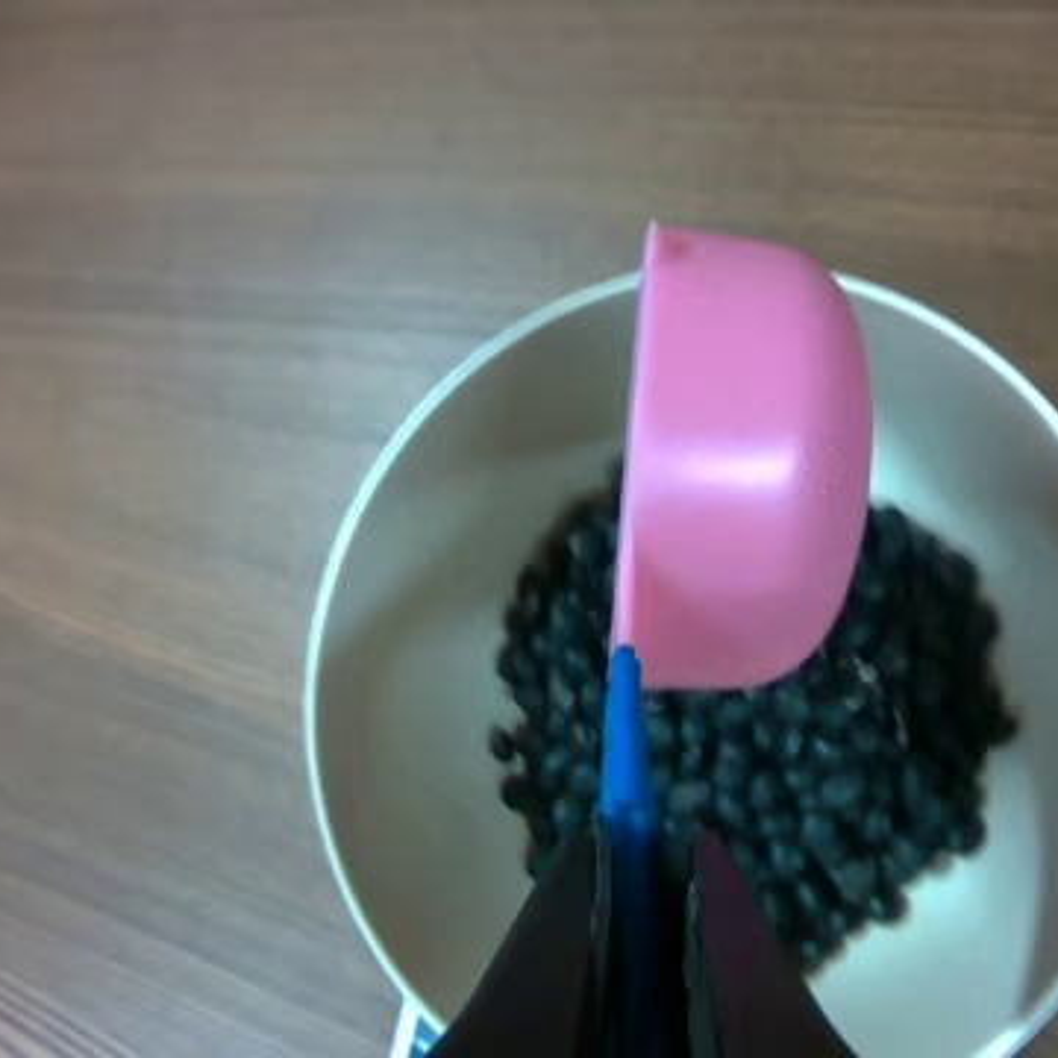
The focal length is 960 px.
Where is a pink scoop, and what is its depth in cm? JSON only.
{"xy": [753, 401], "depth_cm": 12.6}
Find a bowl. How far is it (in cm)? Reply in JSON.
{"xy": [947, 983], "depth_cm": 18.0}
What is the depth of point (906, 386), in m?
0.20
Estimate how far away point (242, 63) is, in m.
0.41
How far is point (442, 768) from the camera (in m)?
0.23
